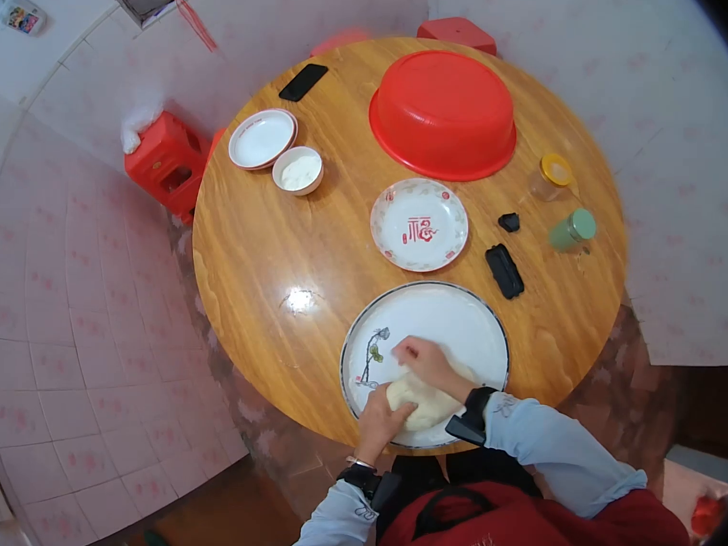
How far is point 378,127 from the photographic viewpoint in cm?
66.6

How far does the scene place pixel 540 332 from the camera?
0.567 meters

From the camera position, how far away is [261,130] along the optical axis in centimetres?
68.9

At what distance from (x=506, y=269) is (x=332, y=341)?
1.316 feet

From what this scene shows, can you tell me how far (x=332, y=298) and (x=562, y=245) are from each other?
0.568m

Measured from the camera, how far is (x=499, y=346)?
0.538 meters

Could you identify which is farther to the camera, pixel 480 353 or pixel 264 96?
pixel 264 96

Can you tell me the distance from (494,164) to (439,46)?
1.740ft

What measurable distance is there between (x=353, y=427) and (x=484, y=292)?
400mm

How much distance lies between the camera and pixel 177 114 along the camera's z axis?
1193 millimetres

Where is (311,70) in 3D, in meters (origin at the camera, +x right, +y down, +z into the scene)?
(-0.151, -0.639, 0.759)

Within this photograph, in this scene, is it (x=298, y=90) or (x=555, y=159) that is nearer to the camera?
(x=555, y=159)

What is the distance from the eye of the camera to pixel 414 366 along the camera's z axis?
487 millimetres

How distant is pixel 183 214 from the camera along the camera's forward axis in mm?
1547

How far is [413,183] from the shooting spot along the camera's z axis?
617mm

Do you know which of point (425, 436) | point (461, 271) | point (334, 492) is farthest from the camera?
point (461, 271)

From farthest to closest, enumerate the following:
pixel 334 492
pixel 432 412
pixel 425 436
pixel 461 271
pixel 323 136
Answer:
1. pixel 323 136
2. pixel 461 271
3. pixel 425 436
4. pixel 432 412
5. pixel 334 492

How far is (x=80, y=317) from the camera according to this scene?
70.0 cm

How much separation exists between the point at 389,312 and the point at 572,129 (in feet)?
2.709

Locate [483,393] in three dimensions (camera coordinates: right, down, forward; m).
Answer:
(0.190, 0.185, 0.407)

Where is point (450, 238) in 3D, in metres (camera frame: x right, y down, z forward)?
(0.185, -0.073, 0.609)

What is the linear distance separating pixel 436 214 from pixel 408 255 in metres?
0.114

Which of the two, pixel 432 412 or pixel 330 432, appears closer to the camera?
pixel 432 412
